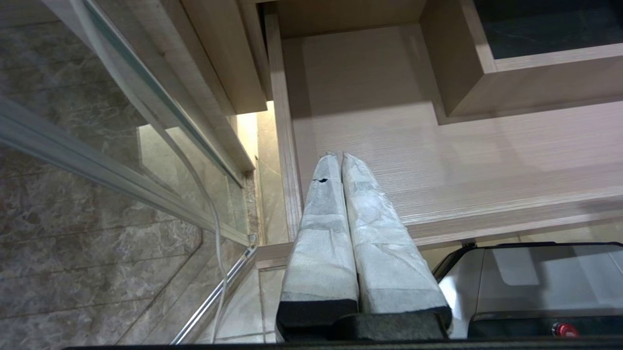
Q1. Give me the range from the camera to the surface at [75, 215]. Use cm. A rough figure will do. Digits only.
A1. 70

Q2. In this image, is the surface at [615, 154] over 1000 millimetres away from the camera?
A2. No.

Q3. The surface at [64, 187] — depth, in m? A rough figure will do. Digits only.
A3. 0.72

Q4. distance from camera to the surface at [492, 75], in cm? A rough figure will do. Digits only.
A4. 40

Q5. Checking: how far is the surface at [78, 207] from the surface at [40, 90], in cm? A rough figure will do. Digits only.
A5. 66

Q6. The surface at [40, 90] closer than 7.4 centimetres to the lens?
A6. No.

